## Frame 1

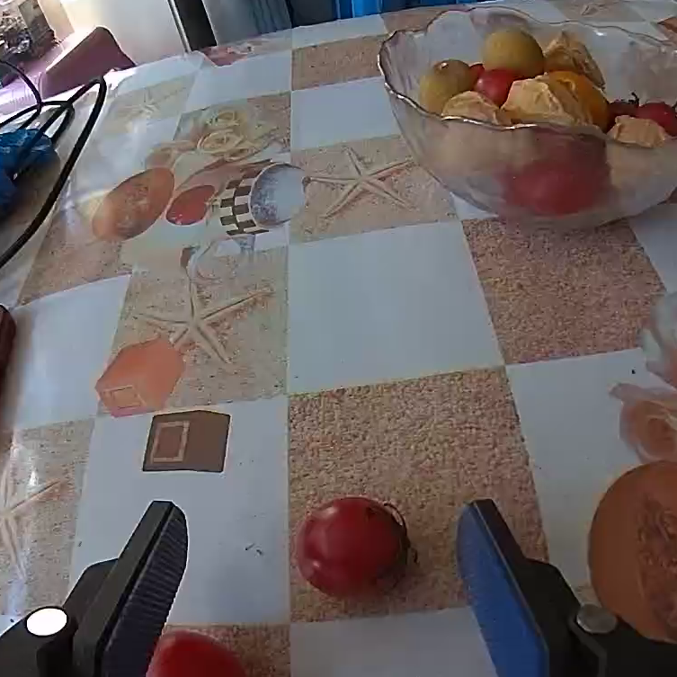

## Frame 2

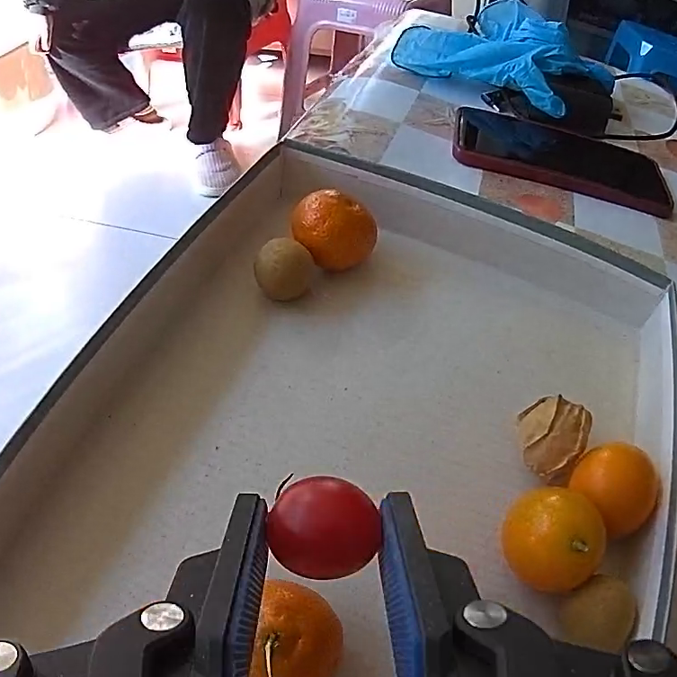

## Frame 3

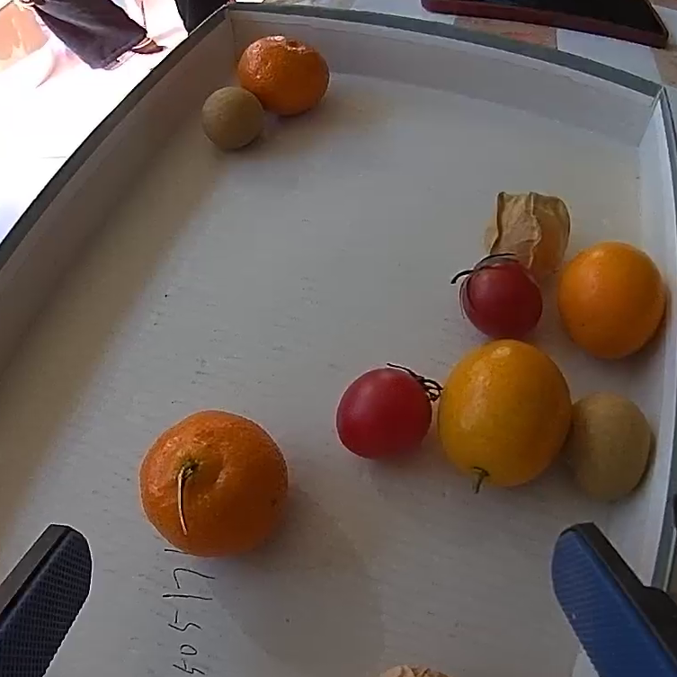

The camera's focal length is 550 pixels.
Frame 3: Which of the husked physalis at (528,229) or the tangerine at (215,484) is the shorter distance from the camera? tangerine
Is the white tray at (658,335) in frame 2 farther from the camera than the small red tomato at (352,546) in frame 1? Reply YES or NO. YES
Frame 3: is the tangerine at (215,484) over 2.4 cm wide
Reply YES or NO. YES
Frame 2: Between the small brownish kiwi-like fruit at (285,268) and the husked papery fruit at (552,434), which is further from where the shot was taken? small brownish kiwi-like fruit
